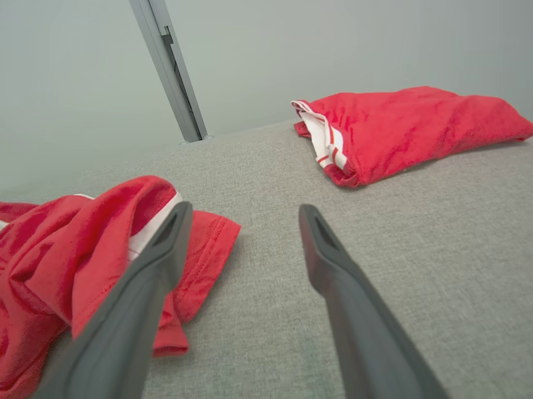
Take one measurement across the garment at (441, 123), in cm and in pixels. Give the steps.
Physical size ≈ 20.3 cm
Edge pixels: (313, 145), (515, 111)
Size in pixels = √((515 − 313)² + (145 − 111)²) = 205 px
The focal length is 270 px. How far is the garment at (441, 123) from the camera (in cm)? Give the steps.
Distance = focal length × physical size ÷ size in pixels = 270 × 20.3 ÷ 205 = 26.7 cm
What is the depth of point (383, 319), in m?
0.063
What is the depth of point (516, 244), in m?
0.174
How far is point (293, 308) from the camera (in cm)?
17.0
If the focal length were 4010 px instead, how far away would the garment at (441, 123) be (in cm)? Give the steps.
Distance = focal length × physical size ÷ size in pixels = 4010 × 20.3 ÷ 205 = 397.1 cm
